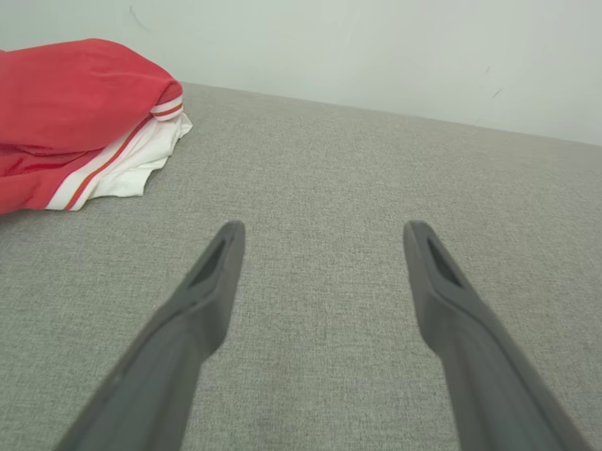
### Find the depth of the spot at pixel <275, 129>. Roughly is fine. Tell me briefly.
Looks like 38 centimeters.

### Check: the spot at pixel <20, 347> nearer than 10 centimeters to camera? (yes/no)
no

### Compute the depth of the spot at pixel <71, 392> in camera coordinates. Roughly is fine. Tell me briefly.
19 centimeters from the camera.

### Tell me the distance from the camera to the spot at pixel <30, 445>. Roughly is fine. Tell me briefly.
Roughly 18 centimeters from the viewpoint.

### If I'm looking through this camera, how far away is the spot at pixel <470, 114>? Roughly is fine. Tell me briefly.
Somewhere near 64 centimeters.

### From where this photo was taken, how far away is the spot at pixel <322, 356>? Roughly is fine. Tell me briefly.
22 centimeters.

